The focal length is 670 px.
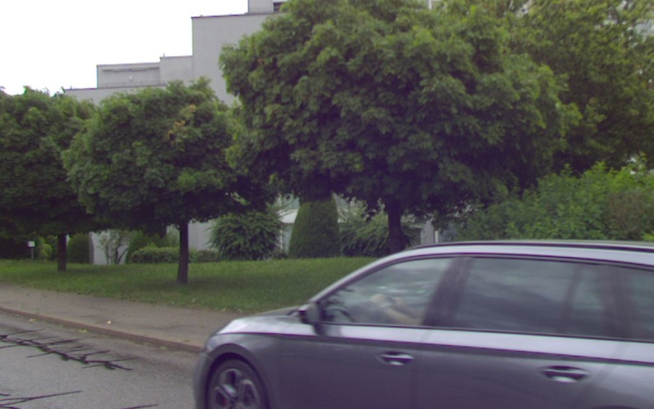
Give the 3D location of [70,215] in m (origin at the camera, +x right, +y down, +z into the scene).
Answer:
(-7.58, 0.33, 20.18)

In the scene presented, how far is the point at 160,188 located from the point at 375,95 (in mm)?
6307

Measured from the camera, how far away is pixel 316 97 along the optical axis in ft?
31.3

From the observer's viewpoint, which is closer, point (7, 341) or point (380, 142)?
point (380, 142)

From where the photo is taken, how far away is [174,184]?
47.0 ft

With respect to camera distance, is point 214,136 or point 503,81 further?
point 214,136

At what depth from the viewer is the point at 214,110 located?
14.6 m

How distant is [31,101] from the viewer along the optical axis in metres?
19.3

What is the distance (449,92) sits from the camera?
8878 mm

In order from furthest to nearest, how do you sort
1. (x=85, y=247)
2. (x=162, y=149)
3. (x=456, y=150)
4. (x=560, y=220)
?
(x=85, y=247) > (x=162, y=149) > (x=456, y=150) > (x=560, y=220)

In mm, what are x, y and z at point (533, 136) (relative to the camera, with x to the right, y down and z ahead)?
(3145, -1008, 10110)

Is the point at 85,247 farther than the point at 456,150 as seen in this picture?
Yes

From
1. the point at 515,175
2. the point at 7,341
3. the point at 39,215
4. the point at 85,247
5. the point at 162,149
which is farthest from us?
the point at 85,247

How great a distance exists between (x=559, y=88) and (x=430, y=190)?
285cm

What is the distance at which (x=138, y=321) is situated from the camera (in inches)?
472

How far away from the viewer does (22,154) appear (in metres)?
19.1

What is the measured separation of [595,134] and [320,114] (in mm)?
5116

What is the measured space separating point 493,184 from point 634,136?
13.8ft

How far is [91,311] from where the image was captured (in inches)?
551

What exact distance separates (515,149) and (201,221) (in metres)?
8.52

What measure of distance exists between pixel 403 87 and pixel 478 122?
113 centimetres

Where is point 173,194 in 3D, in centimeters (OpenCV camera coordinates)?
(-322, -20, 1433)

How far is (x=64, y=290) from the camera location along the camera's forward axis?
17.5 m
